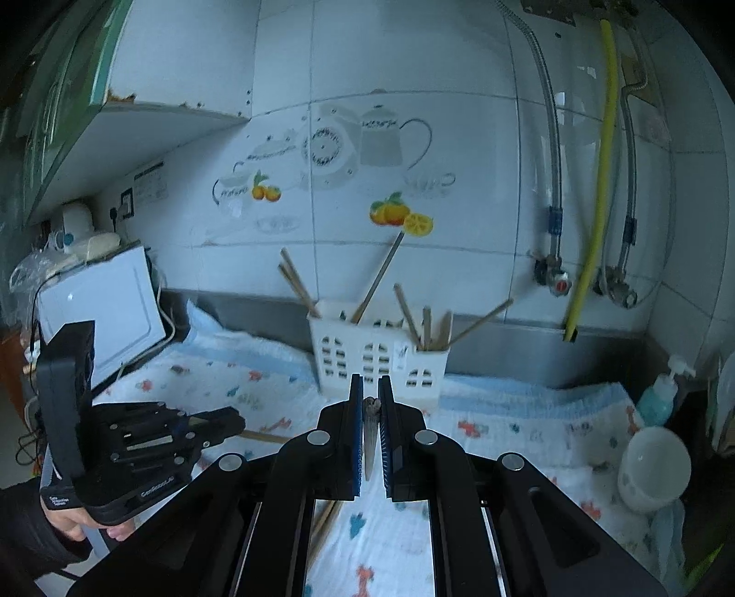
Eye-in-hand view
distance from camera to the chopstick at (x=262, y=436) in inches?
14 inches

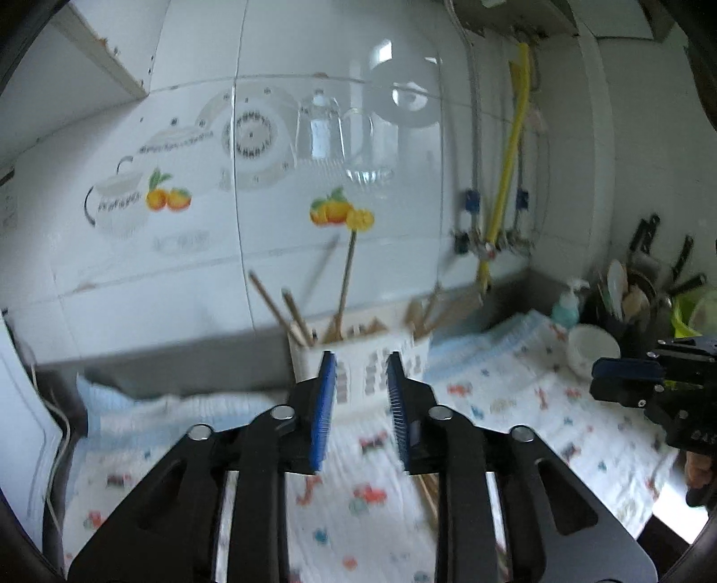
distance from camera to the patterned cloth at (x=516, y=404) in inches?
14 inches

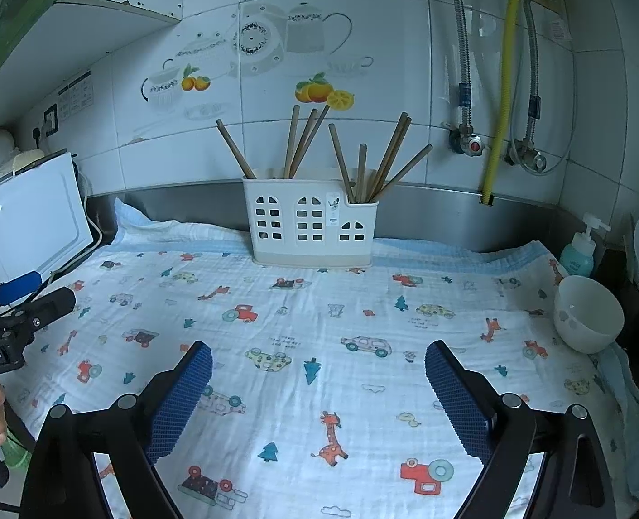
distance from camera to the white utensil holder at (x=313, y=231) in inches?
16 inches

